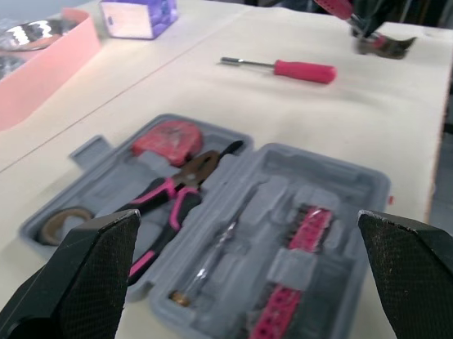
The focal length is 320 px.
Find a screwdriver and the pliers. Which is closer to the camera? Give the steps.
Screwdriver: at (304, 71), depth ≈ 44.7 cm
Pliers: at (181, 187), depth ≈ 28.8 cm
Depths: 28.8 < 44.7
Closer: pliers
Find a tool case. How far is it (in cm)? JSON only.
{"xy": [273, 181], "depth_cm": 28.6}
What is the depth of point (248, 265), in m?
0.230
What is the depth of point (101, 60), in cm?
52.7
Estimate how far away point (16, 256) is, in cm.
24.9
